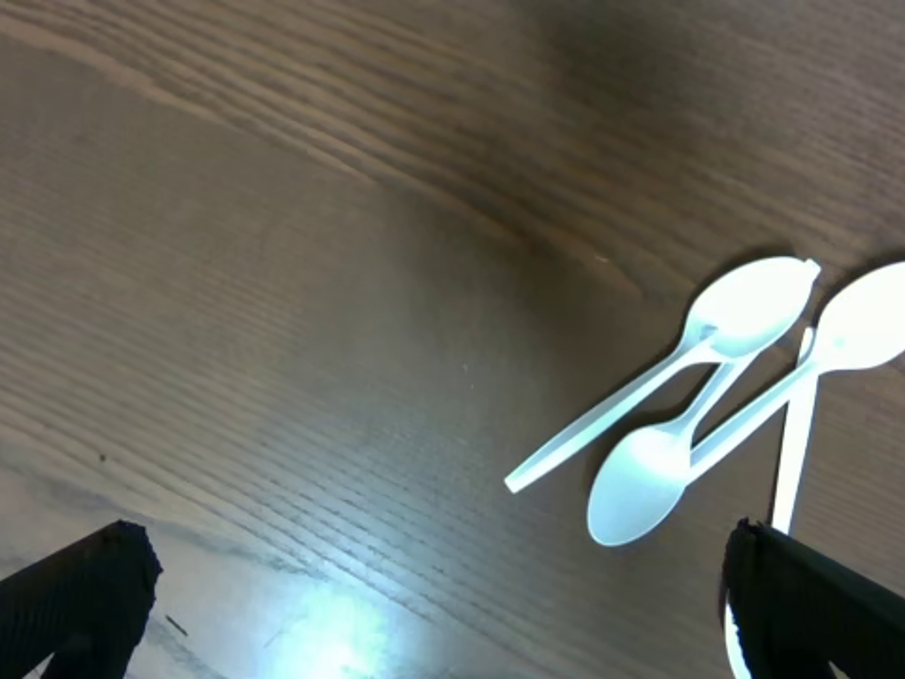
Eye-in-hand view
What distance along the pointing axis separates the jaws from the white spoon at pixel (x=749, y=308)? 19.5cm
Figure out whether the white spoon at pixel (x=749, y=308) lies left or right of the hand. right
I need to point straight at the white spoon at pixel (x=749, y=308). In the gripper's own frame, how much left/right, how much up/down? right: 15.0cm and down: 4.1cm
